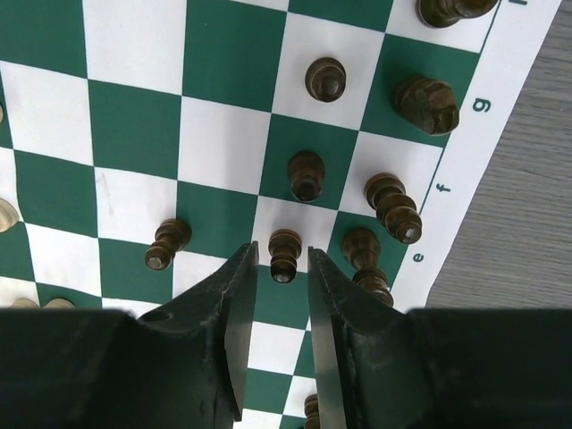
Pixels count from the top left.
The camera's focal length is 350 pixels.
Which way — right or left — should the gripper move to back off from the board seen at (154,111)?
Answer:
right
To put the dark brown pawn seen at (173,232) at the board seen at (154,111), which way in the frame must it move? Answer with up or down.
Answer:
up
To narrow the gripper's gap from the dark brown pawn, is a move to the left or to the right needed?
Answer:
left
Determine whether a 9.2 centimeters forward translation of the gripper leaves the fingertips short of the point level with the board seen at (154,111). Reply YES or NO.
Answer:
NO
